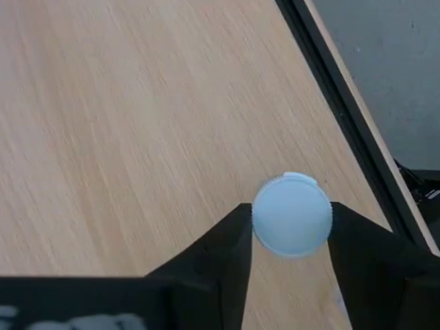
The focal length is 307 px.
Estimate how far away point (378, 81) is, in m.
1.00
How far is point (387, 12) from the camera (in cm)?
100.9
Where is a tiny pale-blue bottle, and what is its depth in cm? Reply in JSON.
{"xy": [292, 224], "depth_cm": 9.5}
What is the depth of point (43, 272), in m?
0.16
